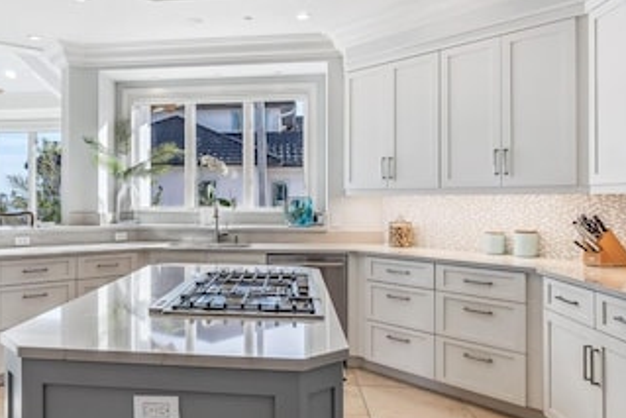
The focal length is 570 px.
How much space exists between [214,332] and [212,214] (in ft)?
12.5

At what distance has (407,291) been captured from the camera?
13.6 ft

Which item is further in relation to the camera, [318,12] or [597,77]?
[318,12]

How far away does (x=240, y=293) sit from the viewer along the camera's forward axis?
2.12 meters

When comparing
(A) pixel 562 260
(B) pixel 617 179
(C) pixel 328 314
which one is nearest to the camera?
(C) pixel 328 314

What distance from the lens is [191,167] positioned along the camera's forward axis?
553 centimetres

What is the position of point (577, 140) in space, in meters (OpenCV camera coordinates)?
(1.48, -0.40, 3.64)

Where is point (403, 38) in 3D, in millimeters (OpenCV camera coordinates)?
(626, -1262, 4384)

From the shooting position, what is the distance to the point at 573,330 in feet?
10.3

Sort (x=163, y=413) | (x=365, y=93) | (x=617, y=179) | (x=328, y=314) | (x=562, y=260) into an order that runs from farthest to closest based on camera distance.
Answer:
1. (x=365, y=93)
2. (x=562, y=260)
3. (x=617, y=179)
4. (x=328, y=314)
5. (x=163, y=413)

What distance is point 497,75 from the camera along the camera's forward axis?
3.94 meters

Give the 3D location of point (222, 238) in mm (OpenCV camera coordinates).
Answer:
(-812, 256, 4940)

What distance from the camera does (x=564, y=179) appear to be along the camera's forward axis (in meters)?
3.69

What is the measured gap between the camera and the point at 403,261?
4.18 m

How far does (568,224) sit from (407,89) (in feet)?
4.62

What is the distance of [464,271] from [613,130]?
1.14m

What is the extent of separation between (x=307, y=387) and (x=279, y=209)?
13.4 feet

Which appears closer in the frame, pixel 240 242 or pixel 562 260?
pixel 562 260

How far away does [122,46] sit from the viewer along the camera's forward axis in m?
4.81

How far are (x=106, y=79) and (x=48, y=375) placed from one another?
4.24 meters

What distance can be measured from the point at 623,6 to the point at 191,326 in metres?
2.79

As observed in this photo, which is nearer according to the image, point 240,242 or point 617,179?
point 617,179

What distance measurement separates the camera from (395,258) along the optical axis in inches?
165
